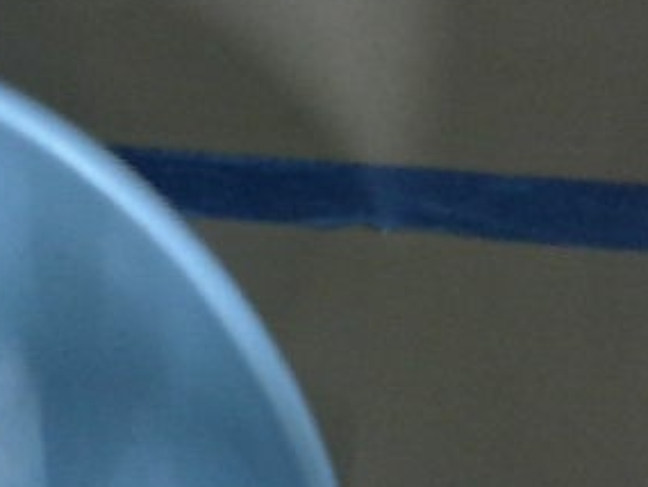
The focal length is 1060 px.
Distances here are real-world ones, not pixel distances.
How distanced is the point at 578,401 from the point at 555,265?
0.077 ft

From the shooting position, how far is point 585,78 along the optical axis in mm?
165

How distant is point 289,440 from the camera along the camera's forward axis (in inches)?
5.77

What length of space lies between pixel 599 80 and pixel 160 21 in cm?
6.6

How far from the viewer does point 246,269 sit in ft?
0.561

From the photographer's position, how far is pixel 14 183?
153mm

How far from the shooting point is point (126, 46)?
0.529ft

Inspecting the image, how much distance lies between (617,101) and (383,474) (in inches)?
2.78

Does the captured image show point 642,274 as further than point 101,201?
Yes

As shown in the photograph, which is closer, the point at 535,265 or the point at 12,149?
the point at 12,149

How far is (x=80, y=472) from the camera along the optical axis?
0.566 feet

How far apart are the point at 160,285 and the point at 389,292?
0.125 feet

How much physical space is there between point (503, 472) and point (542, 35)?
7.1 centimetres

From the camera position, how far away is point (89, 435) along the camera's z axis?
0.170m

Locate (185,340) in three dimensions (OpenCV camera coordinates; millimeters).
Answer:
(-21, 14, 157)

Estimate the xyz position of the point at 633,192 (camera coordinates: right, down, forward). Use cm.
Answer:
(4.7, -0.8, 17.0)

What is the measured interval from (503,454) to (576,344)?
0.86 inches

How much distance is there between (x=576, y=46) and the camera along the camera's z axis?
0.164 meters

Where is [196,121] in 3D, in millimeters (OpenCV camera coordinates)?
(-20, -19, 165)

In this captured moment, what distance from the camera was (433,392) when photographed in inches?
6.94

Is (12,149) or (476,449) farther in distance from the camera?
(476,449)
